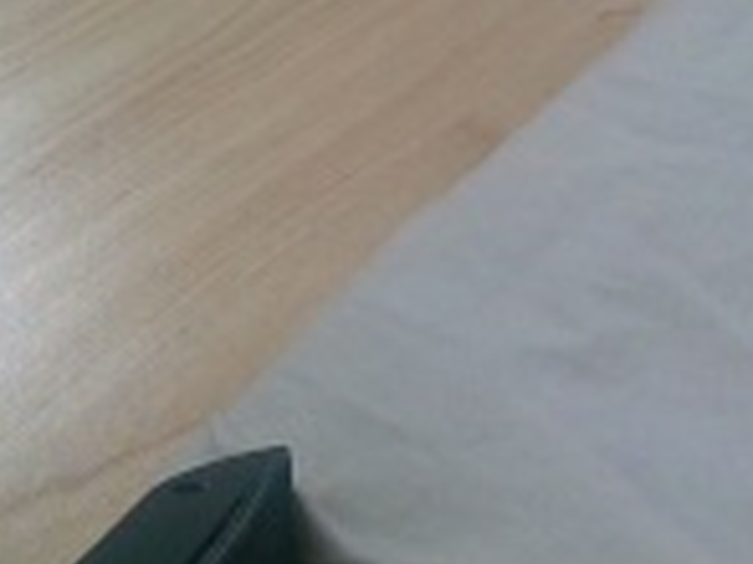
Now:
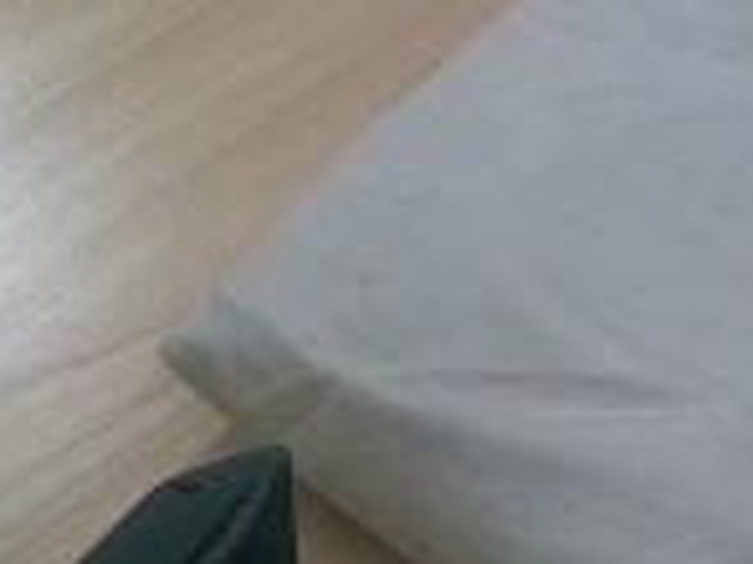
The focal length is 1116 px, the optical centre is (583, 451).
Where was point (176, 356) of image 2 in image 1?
hidden
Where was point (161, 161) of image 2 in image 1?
[157, 236]
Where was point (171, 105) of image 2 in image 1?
[168, 169]
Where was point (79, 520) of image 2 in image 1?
out of view
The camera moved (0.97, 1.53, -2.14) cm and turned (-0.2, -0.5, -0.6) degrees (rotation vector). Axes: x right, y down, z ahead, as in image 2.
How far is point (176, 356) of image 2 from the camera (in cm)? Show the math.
Match in image 1: hidden, so can't triangulate
Depth by eye ~ 12.8 cm
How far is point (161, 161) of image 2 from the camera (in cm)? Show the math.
Match in image 1: (157, 236)
Lens distortion: small
Corrected for the turn = (157, 236) rotated by (0.2, 0.5, 0.6) degrees = (170, 228)
Shift in y = 228 - 161 = 67 px
Pixels from centre = 228 - 451 = -223 px
Depth = (focal length * move down - pixels from centre * move ahead) / shift = (1116 * 1.53 - (-223) * (-2.14)) / 67 = (1707.48 - 477.22) / 67 = 1230.26 / 67 = 18.4 cm
